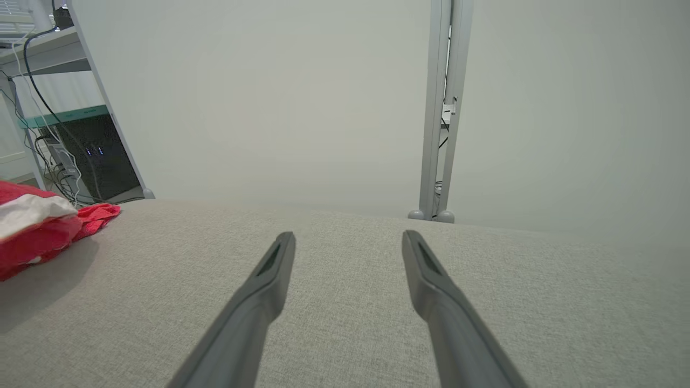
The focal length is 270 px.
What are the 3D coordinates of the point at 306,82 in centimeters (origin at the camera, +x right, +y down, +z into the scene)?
(-8.8, -30.8, 61.2)

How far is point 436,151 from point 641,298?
437 mm

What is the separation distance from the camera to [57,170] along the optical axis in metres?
1.243

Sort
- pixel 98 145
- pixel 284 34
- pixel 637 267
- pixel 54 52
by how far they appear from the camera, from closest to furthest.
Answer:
pixel 637 267
pixel 284 34
pixel 54 52
pixel 98 145

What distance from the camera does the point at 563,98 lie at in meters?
0.478

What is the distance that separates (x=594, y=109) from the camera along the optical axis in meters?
0.468

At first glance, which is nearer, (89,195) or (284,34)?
(284,34)

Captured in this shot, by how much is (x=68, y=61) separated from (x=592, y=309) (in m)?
1.430

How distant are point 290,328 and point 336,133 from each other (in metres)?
0.519

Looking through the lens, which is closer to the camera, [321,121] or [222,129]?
[321,121]

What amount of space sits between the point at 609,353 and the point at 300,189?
2.219 ft

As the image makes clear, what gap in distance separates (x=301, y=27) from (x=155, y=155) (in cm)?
65.6

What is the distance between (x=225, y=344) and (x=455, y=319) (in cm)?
5.8

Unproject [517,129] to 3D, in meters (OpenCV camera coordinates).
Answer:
(0.347, -0.173, 0.527)

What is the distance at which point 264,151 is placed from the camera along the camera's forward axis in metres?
0.733

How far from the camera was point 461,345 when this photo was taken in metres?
0.063

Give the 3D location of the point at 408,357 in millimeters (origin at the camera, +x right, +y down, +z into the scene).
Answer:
(46, 104, 192)

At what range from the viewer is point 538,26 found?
44.5cm

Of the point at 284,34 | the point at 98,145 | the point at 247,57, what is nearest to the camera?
the point at 284,34

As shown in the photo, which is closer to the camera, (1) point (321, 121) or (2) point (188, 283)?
(2) point (188, 283)

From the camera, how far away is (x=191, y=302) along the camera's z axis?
0.823ft

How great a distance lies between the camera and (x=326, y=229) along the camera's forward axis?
36.7cm

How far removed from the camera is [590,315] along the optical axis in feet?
0.709
